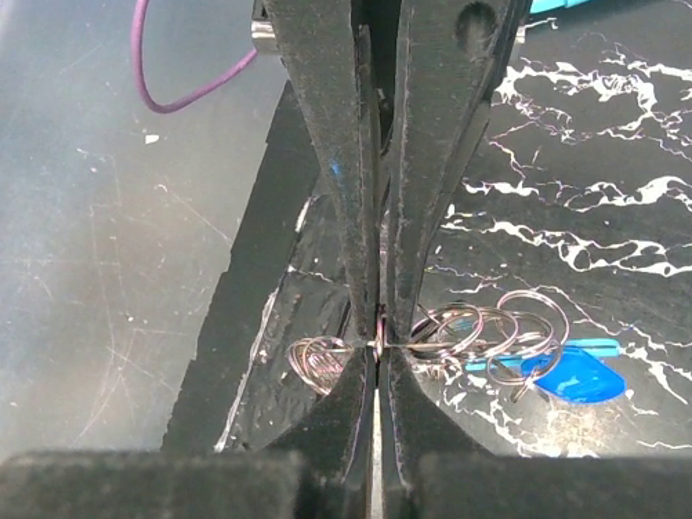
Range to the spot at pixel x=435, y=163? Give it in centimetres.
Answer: Roughly 11.7 centimetres
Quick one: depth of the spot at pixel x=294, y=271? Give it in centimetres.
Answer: Roughly 47.5 centimetres
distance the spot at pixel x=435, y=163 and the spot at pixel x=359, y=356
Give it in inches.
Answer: Roughly 2.0 inches
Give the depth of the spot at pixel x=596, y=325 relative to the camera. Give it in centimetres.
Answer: Roughly 39.6 centimetres
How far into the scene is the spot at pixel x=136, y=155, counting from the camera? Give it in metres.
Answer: Roughly 0.545 metres
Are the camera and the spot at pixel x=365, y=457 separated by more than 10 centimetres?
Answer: No
